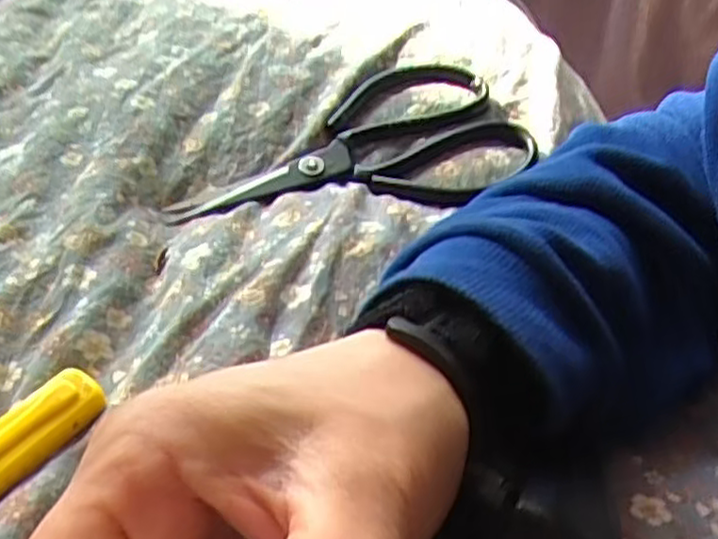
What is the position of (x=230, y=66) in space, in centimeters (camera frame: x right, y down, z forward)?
(-7.1, -11.1, 38.6)

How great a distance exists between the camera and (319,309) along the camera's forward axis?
0.271 meters

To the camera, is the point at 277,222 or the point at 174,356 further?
the point at 277,222

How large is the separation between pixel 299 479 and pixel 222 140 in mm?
237

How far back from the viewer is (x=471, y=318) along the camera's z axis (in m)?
0.193

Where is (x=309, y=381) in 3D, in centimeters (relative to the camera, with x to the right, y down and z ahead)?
(-1.1, 2.5, 16.1)

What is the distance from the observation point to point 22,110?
35.8 centimetres

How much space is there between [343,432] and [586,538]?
6.6cm

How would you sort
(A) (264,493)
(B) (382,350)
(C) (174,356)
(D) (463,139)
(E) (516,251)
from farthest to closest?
(D) (463,139), (C) (174,356), (E) (516,251), (B) (382,350), (A) (264,493)

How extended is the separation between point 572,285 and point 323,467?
0.345 ft

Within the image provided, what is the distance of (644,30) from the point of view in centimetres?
141.3

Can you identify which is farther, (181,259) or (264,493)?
(181,259)

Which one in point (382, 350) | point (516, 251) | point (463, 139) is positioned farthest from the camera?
point (463, 139)

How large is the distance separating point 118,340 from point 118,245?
0.045 meters

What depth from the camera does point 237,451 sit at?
0.146 m

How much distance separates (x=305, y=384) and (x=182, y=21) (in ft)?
1.033

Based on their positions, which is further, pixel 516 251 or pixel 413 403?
pixel 516 251

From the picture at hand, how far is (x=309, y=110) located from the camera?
366 mm

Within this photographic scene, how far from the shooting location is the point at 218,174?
339mm

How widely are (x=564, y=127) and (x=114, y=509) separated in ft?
1.071

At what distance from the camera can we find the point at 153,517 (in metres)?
0.142

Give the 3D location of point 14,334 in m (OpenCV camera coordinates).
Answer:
(-0.127, 0.024, 0.260)

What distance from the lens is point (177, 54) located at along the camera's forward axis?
38.7cm
